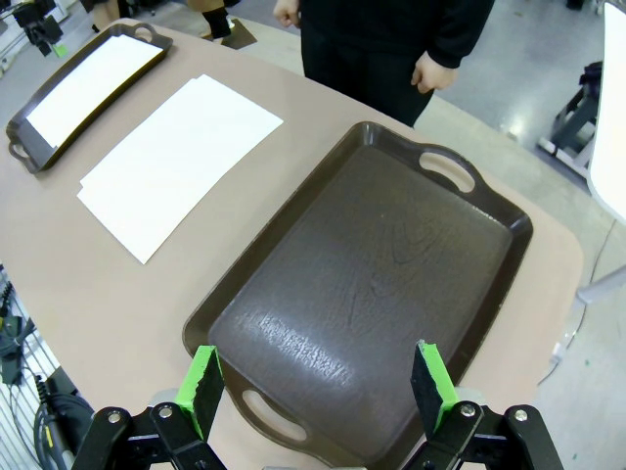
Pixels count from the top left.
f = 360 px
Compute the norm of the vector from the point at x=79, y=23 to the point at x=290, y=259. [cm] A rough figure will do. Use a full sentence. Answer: Going straight from the point at x=79, y=23 to the point at x=290, y=259 covers 228 cm.
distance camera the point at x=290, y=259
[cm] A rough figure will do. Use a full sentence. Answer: The point at x=290, y=259 lies at roughly 38 cm from the camera.
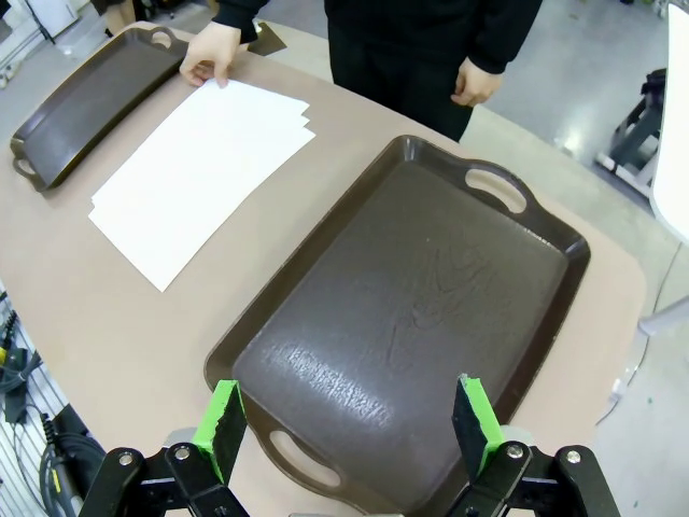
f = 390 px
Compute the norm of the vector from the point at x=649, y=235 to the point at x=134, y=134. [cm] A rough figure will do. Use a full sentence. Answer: Going straight from the point at x=649, y=235 to the point at x=134, y=134 covers 164 cm.
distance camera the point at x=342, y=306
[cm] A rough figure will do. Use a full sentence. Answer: The point at x=342, y=306 lies at roughly 37 cm from the camera.
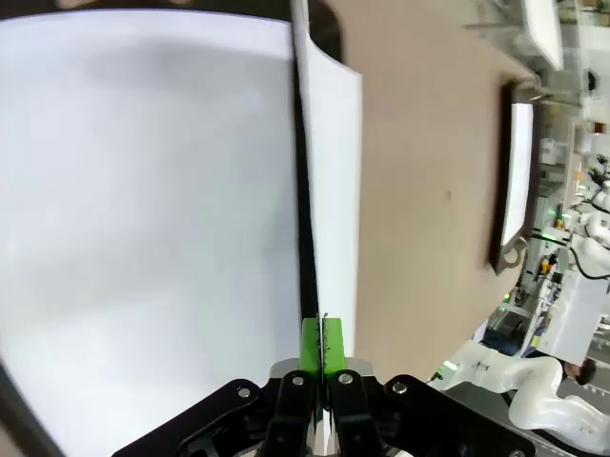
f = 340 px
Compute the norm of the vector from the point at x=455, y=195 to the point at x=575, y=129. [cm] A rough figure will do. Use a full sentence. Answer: Going straight from the point at x=455, y=195 to the point at x=575, y=129 covers 190 cm.
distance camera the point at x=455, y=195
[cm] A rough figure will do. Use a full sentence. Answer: The point at x=455, y=195 lies at roughly 46 cm from the camera.
